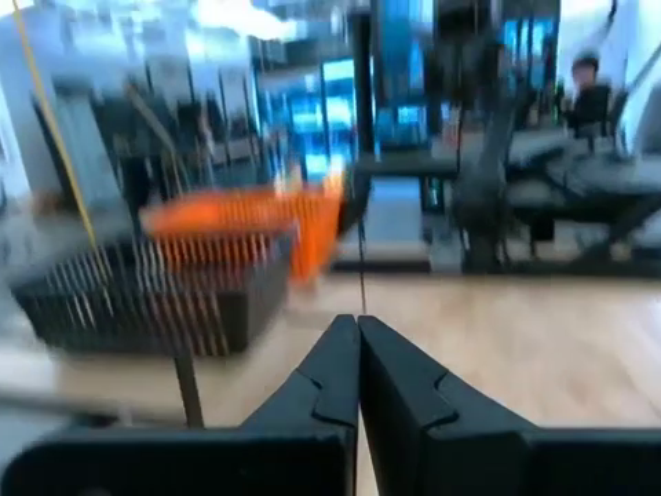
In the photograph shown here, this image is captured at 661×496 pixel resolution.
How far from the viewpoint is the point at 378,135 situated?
49.11 inches

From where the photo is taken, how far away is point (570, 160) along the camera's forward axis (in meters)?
1.15

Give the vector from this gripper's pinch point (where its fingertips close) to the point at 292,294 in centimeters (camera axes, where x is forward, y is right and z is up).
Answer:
(24.1, -3.6, -1.6)

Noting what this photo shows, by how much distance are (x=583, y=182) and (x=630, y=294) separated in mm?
348

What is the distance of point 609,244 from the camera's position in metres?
0.70

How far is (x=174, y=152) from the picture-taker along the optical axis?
4102 mm

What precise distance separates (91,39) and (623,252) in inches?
174.73

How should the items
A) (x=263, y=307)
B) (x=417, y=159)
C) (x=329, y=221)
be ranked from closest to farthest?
(x=263, y=307) → (x=329, y=221) → (x=417, y=159)

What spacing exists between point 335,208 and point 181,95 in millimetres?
4039

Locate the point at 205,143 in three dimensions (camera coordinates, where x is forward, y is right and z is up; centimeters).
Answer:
(409.5, -115.9, 96.3)

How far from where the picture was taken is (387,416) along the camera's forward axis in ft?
0.25

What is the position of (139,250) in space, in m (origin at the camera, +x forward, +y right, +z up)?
(0.328, -0.143, -0.002)

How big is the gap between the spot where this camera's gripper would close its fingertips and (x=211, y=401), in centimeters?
14.5

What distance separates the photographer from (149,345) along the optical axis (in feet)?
0.81

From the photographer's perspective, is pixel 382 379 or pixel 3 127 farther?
pixel 3 127

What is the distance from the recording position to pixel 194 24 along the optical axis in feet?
12.60

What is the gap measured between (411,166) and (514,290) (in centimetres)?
59.9

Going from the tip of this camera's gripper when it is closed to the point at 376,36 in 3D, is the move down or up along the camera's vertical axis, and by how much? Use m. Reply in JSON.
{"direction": "up", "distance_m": 0.547}

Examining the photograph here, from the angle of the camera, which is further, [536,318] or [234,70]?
[234,70]

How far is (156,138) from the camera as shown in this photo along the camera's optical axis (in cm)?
406.7

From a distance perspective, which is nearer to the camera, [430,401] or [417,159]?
[430,401]

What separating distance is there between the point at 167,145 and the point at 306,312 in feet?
12.70

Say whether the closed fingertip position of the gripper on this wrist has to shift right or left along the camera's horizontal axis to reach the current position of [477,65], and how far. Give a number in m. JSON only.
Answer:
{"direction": "right", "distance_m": 0.135}

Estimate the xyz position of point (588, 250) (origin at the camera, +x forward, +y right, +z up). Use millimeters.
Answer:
(715, 406, -3)

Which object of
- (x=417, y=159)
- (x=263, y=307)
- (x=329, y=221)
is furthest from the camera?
(x=417, y=159)

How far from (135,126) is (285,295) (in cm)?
426.5

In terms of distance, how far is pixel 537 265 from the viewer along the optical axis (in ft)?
2.38
